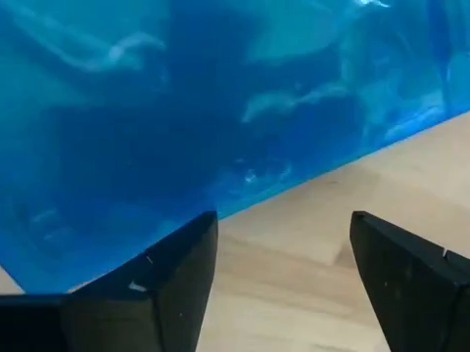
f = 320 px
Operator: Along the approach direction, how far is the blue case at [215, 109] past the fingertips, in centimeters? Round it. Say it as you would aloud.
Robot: One centimetre.
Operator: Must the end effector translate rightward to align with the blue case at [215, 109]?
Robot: No.
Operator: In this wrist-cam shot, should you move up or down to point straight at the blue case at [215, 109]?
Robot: Up.
